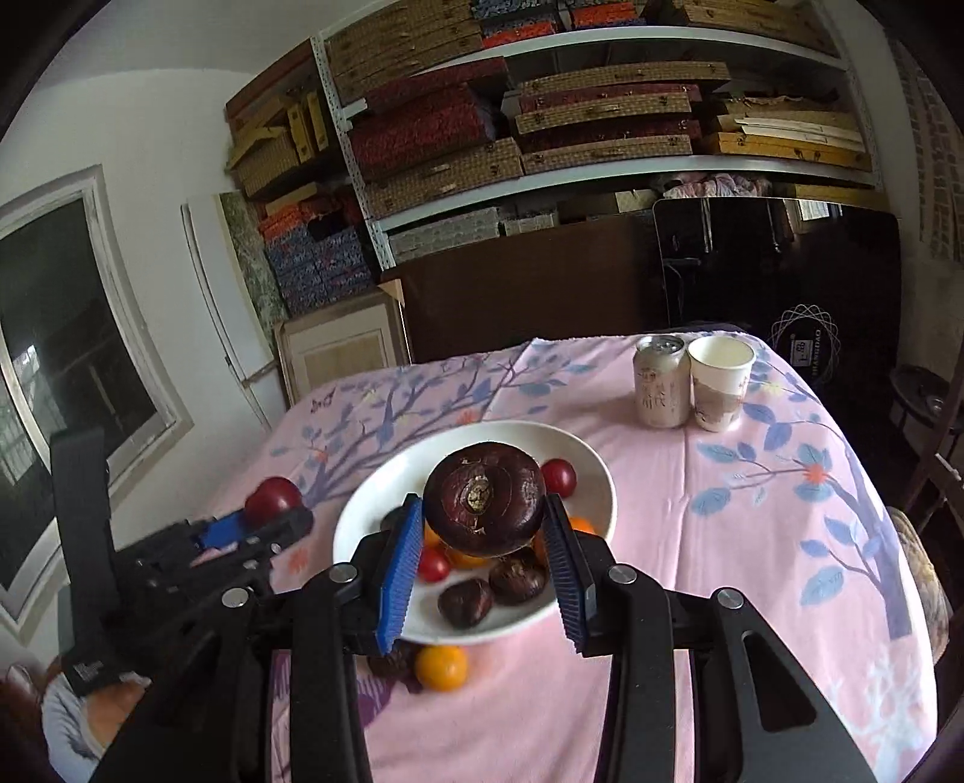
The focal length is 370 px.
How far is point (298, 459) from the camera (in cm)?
53.0
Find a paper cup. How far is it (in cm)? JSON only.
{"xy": [734, 357], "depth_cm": 31.3}
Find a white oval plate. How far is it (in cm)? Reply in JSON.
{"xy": [406, 471], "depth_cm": 40.2}
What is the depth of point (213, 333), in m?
1.17
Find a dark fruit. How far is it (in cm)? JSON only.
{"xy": [487, 490], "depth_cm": 11.9}
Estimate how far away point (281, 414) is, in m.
1.50
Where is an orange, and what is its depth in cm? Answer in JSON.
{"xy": [440, 667], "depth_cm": 19.8}
